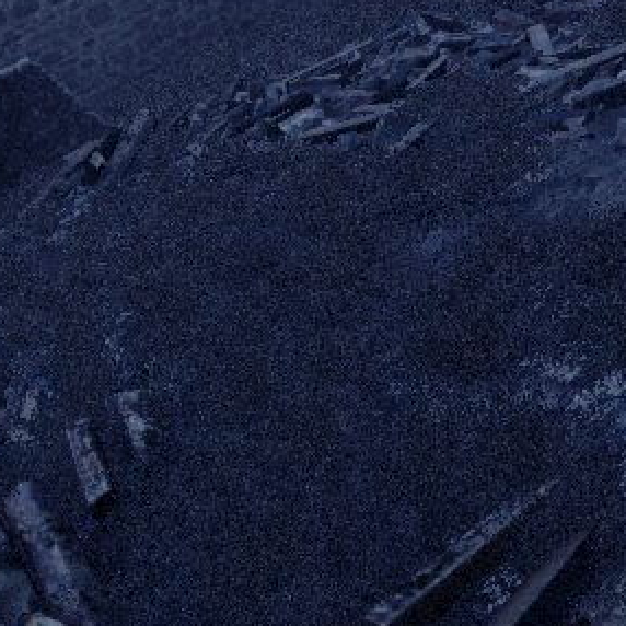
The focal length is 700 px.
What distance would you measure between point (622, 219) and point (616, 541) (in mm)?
2546

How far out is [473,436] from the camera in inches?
151

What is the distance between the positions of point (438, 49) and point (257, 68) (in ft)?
13.1

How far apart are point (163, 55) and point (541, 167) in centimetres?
936

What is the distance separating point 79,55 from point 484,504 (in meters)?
12.3

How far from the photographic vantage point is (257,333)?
18.0 feet

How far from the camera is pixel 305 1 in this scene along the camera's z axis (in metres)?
13.9

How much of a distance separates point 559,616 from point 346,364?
230 centimetres

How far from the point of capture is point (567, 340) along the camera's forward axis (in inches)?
163

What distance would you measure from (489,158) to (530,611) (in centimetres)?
481

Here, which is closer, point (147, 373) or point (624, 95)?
point (147, 373)

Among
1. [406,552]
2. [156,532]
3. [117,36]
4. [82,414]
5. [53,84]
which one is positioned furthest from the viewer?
[117,36]

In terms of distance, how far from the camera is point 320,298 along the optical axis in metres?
5.51

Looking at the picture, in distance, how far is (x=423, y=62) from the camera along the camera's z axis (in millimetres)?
9657

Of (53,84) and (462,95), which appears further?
(53,84)

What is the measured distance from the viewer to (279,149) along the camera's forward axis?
333 inches

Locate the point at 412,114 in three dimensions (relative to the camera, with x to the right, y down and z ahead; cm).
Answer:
(109, -203, 788)

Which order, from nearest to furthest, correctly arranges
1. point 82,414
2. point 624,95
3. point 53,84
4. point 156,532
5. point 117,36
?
point 156,532, point 82,414, point 624,95, point 53,84, point 117,36

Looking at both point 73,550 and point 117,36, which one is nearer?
point 73,550

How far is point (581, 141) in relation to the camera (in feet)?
21.4

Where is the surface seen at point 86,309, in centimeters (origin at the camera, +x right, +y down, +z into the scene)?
(-219, 3, 709)

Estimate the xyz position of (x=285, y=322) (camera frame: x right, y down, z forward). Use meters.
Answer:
(-0.20, 0.12, 5.64)

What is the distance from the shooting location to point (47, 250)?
9.54 m
